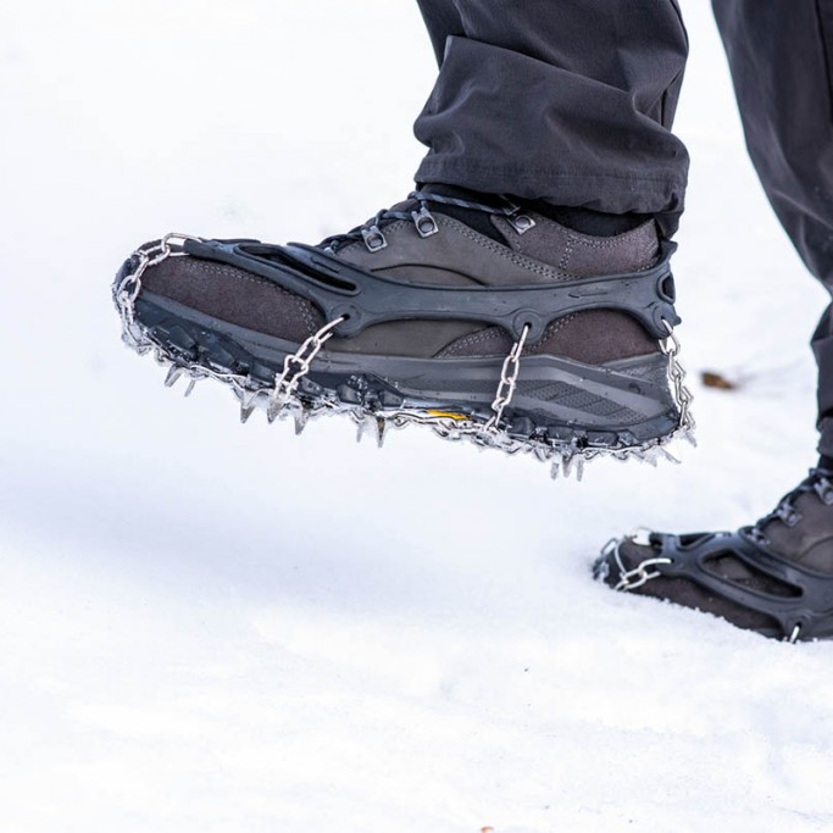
The scene depth at the metal chain at (135, 282) is 917 millimetres.
In the real scene, the spot at (561, 261) and the spot at (393, 336) are separated by 101 millimetres, point to point.
The raised hiking boot at (428, 326) sits 954 millimetres from the camera.
The depth of the boot sole at (438, 381) is 950 millimetres.
